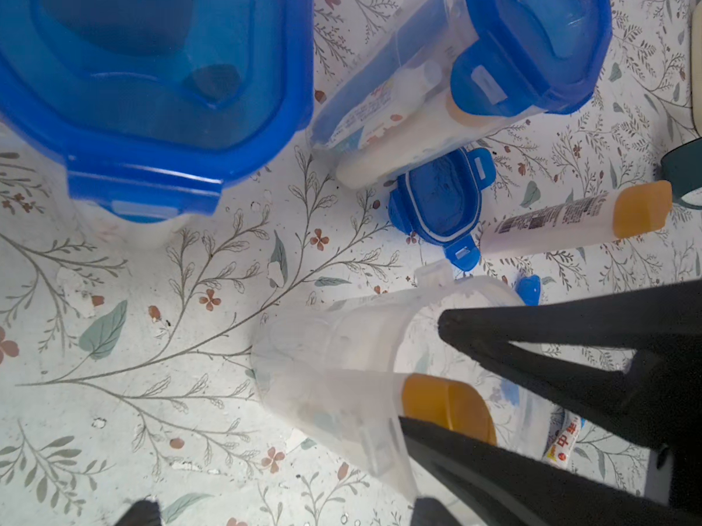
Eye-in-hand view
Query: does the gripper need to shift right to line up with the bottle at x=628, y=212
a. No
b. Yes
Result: b
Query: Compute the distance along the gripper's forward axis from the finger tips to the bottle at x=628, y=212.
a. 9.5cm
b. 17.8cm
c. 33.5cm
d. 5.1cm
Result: b
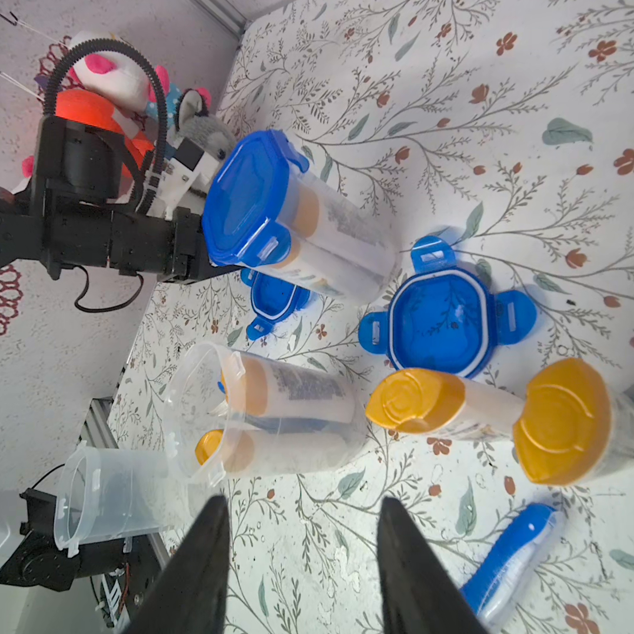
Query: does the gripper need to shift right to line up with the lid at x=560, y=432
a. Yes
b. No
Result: a
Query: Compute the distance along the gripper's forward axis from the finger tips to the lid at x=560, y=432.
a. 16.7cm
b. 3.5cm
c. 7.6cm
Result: b
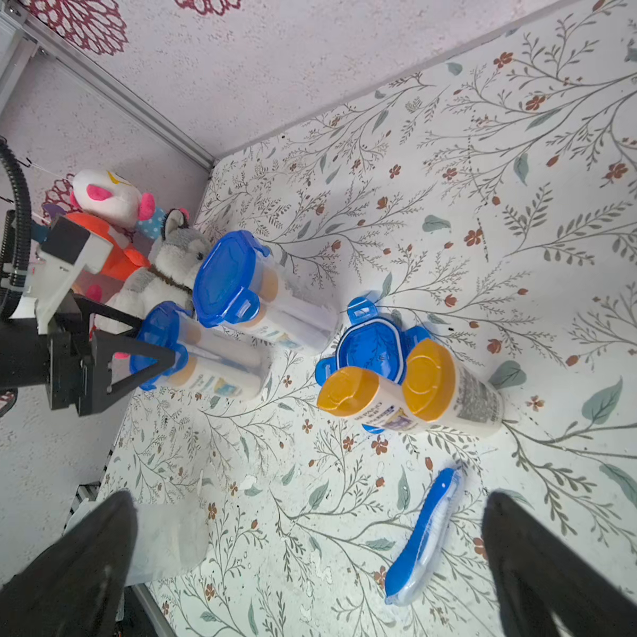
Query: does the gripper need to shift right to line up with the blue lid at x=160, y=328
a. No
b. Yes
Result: a
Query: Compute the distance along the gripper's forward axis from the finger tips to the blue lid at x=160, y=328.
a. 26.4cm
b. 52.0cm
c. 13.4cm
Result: a
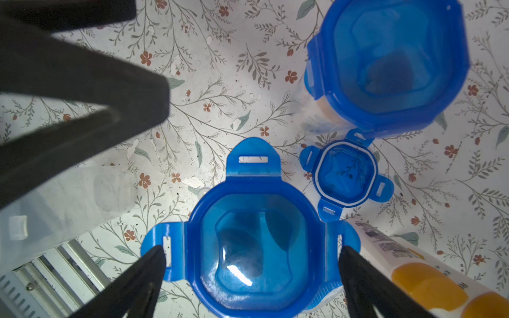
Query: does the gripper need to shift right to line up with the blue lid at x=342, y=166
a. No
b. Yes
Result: b
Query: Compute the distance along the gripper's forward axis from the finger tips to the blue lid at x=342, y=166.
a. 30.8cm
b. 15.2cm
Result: b
